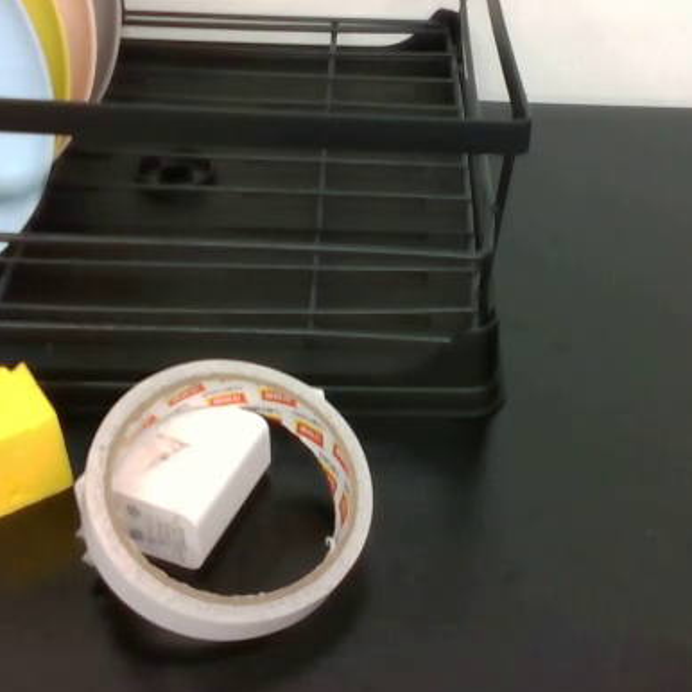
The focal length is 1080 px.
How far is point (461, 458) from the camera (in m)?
0.428
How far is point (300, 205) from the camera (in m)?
0.544
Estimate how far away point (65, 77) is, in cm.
44.5
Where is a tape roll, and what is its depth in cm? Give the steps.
Position in the image: (171, 605)
Opposite edges: (89, 451), (360, 551)
Size in the image = √((360 − 89)² + (551 − 451)²) = 289 px
Actual size ≈ 9.5 cm
Depth = focal length × actual size ÷ size in the image = 1080 × 9.5 ÷ 289 = 35.5 cm
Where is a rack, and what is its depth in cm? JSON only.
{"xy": [278, 203], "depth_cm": 54.2}
